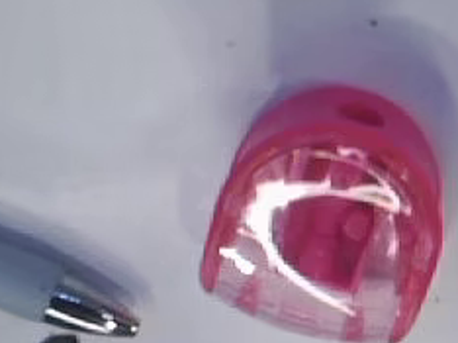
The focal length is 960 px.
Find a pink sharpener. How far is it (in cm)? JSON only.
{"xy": [325, 238], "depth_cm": 15.0}
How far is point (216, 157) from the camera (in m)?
0.166
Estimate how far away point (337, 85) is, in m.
0.157
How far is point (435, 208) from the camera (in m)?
0.147
